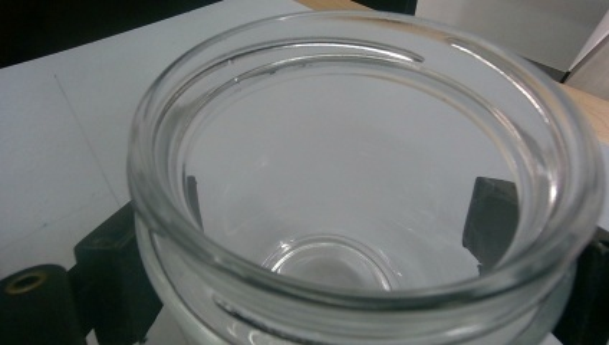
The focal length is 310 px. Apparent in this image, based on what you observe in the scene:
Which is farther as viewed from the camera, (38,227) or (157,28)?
(157,28)

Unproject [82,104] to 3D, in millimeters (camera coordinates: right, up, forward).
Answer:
(-200, 61, 280)

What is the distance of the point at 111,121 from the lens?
10.35 inches

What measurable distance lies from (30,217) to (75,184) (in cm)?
3.2

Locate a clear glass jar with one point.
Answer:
(345, 178)

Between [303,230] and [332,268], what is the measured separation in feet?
0.092

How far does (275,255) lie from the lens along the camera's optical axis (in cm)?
18.0

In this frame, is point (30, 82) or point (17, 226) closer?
point (17, 226)

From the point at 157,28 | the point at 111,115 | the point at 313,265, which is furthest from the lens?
the point at 157,28

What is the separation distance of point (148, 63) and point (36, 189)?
6.43 inches

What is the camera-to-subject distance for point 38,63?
0.324m

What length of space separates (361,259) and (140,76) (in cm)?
27.3

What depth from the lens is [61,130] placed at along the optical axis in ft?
0.845

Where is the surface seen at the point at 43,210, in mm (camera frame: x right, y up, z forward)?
(-173, -26, 206)

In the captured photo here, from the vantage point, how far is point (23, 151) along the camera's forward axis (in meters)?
0.242

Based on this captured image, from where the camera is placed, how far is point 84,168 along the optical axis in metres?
0.228

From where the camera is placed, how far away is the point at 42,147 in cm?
24.5

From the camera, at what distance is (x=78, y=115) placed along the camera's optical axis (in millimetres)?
270
